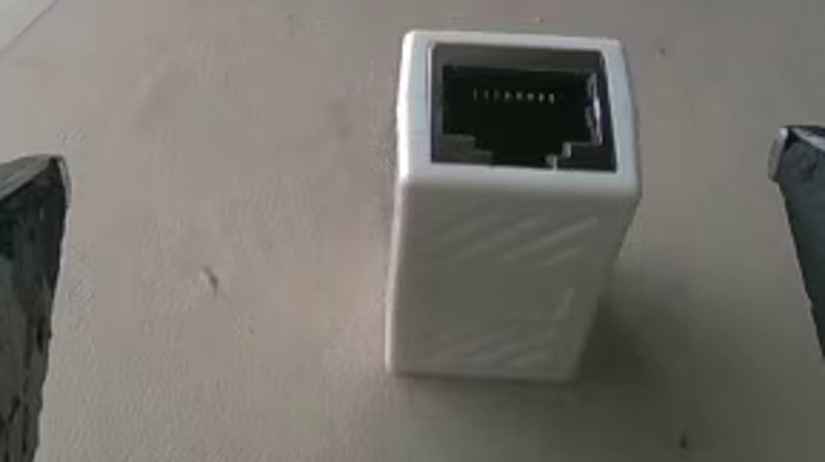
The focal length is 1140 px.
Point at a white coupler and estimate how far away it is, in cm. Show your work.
Position in the image: (515, 198)
Endpoints: (394, 201), (634, 213)
Size in the image = sqrt((634 - 394)**2 + (213 - 201)**2) = 240 px
Physical size ~ 2.1 cm
Depth = focal length * physical size / size in the image = 1140 * 2.1 / 240 = 10.0 cm
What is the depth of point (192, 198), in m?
0.143
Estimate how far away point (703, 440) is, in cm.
11.8
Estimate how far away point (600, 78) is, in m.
0.106
